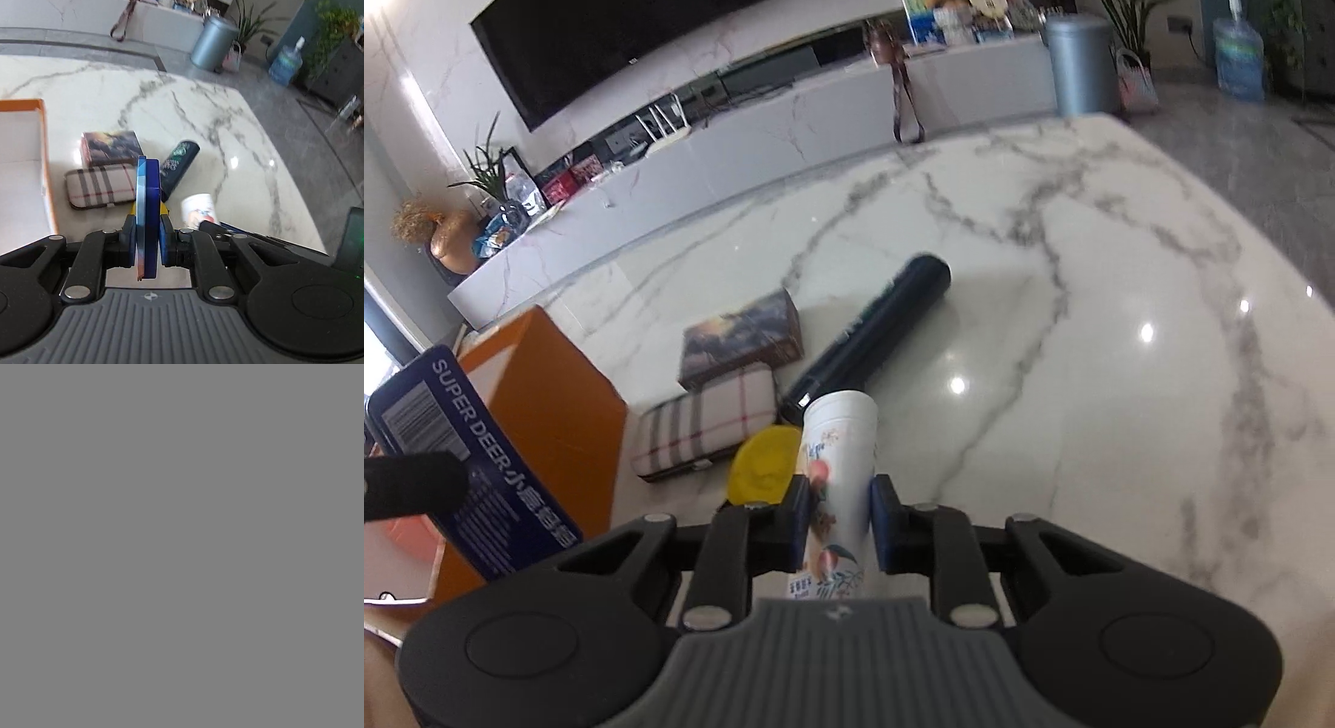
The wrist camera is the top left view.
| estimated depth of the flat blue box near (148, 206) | 0.13 m |
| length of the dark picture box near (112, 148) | 0.09 m |
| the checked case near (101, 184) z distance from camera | 0.32 m |
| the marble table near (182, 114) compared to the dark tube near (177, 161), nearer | The dark tube |
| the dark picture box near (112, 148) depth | 0.37 m |
